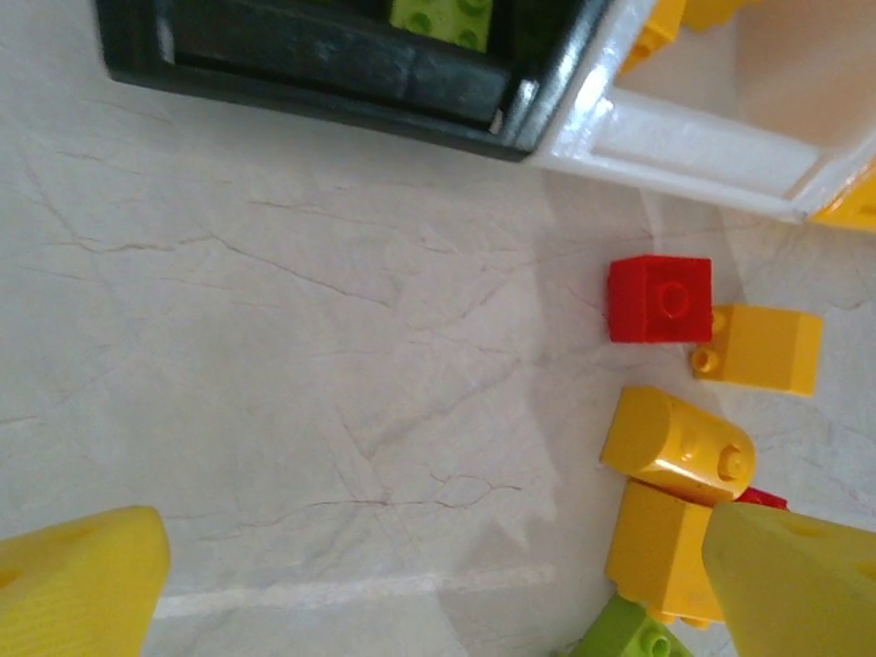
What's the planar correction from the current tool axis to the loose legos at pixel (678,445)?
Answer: Right 8.6 centimetres and down 4.5 centimetres
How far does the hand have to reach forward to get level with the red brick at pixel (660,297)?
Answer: About 11.1 centimetres
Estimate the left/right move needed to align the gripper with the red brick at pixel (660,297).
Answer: Right 8.3 centimetres
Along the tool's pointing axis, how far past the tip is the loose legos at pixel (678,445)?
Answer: About 8.1 centimetres
